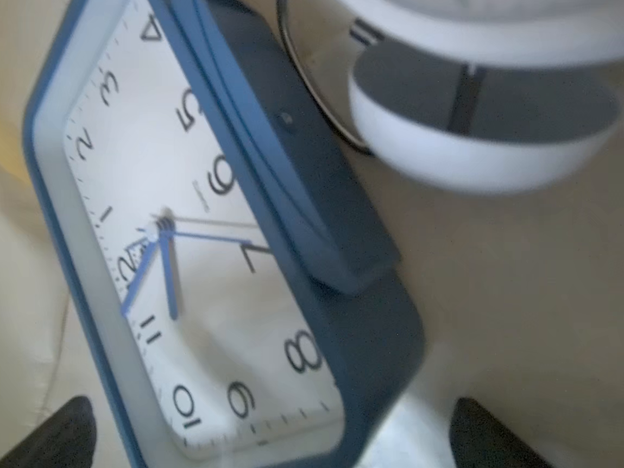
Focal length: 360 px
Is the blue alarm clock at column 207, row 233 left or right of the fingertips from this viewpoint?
left
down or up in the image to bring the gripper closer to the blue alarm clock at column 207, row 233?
up
